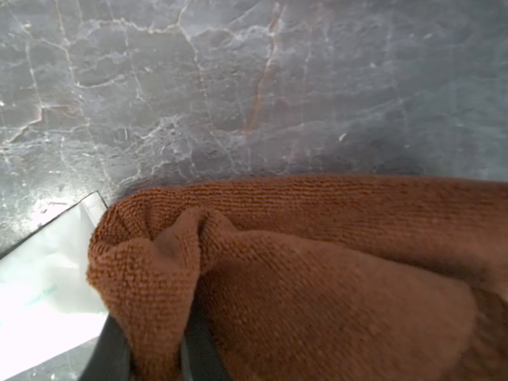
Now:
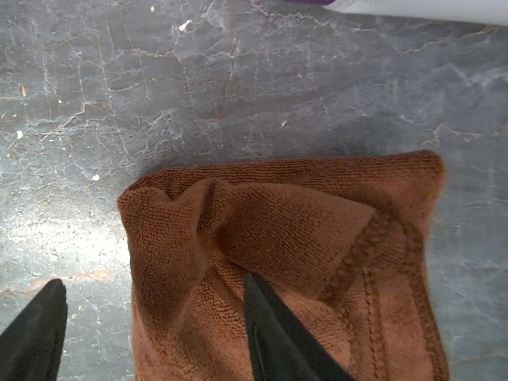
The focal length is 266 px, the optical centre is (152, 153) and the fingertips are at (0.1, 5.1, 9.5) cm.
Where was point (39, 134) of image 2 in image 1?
out of view
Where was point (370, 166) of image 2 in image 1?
[468, 206]
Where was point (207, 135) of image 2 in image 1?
[228, 154]
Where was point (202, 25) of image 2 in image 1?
out of view
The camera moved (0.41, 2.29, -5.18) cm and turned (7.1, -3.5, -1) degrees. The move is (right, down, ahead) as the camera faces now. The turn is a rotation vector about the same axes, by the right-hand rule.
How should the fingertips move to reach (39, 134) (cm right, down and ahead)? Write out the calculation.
Same point in image 1: out of view, so can't triangulate
Depth: about 16.1 cm
Right of the camera = (x - centre x) * depth / focal length = (39 - 152) * 16.1 / 266 = -6.8 cm
Down from the camera = (y - centre y) * depth / focal length = (134 - 153) * 16.1 / 266 = -1.2 cm
Offset = (right, down, depth) - fingertips = (-6.8, -1.2, 16.1) - (0.1, 5.1, 9.5) = (-6.9, -6.3, 6.6) cm
If I closed now, would that point be between the fingertips? no
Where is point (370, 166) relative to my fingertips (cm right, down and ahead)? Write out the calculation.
Same point in image 1: (468, 206)
Lens distortion: small
Without the rotation = (468, 206) rotated by (-7.1, 3.5, 1) degrees = (522, 254)
Parallax in x = 522 - 370 = 152 px
Pixels from centre = 522 - 152 = 370 px
Depth = (focal length * move right - pixels from centre * move ahead) / parallax = (266 * 0.41 - 370 * (-5.18)) / 152 = (109.06 - (-1916.6)) / 152 = 2025.66 / 152 = 13.3 cm
Right of the camera = (x - centre x) * depth / focal length = (370 - 152) * 13.3 / 266 = 10.9 cm
Down from the camera = (y - centre y) * depth / focal length = (166 - 153) * 13.3 / 266 = 0.7 cm
Offset = (right, down, depth) - fingertips = (10.9, 0.7, 13.3) - (0.1, 5.1, 9.5) = (10.8, -4.4, 3.8) cm
If I closed now, would that point be between the fingertips? no
